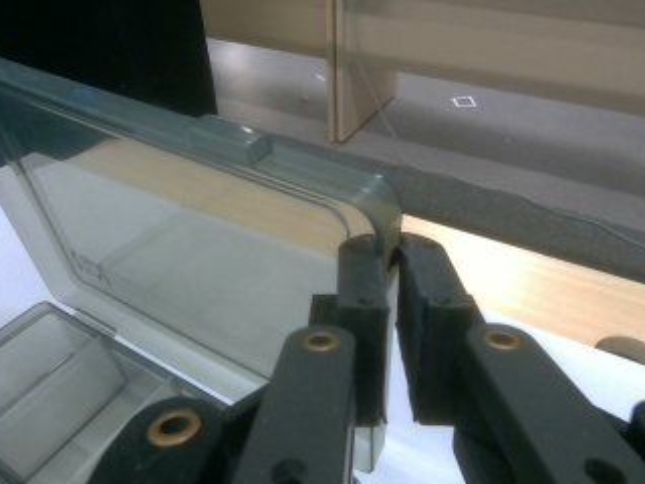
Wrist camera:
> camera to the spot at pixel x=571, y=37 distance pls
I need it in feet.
Maybe 4.0 ft.
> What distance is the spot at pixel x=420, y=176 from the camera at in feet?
Looks like 5.2 ft.
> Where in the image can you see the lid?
x=194, y=220
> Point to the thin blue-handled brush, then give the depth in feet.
I can't answer that: there isn't a thin blue-handled brush in the photo.
